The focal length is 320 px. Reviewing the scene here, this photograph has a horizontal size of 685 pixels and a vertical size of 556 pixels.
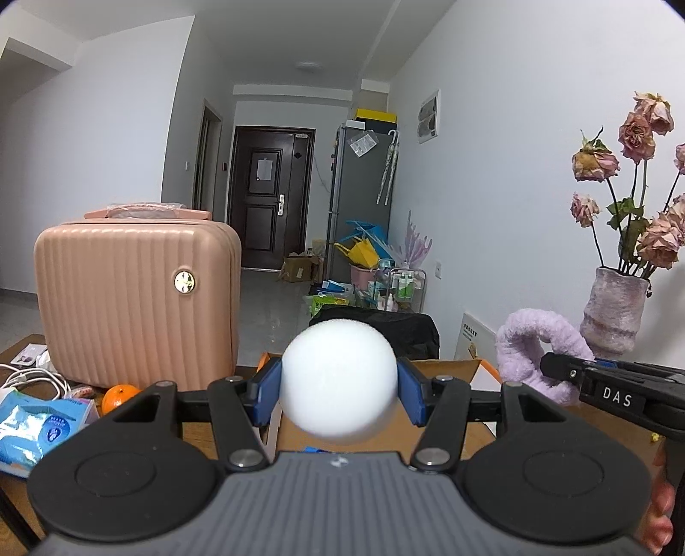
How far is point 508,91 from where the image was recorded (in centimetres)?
107.7

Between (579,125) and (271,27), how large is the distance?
2764 millimetres

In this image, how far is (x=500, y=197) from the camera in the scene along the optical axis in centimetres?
123.2

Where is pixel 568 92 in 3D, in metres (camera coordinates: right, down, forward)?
(0.773, -0.660, 0.726)

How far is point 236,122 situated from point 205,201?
144.7 cm

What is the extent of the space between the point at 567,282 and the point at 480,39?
4.488ft

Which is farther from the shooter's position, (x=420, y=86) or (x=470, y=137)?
(x=420, y=86)

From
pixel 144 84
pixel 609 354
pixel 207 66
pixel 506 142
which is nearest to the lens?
pixel 609 354

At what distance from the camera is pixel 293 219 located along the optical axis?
459.9 centimetres

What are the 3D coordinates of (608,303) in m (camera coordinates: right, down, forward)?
(0.496, 0.033, 0.439)

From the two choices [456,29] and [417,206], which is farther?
[417,206]

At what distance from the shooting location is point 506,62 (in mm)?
1046

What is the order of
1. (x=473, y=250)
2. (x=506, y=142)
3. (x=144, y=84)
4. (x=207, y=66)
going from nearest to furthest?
(x=506, y=142), (x=473, y=250), (x=144, y=84), (x=207, y=66)

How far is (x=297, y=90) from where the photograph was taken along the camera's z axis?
150.53 inches

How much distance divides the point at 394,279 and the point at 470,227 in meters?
0.63

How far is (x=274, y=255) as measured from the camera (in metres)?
4.69

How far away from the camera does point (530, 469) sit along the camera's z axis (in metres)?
0.05

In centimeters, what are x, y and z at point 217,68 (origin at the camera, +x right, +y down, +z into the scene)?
(-141.0, -248.9, 284.0)

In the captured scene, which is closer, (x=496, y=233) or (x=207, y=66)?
(x=496, y=233)

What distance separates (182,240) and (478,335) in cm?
131.2

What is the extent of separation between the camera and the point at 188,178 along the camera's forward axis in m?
2.79

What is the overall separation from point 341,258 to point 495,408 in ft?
9.50

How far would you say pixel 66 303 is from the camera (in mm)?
306
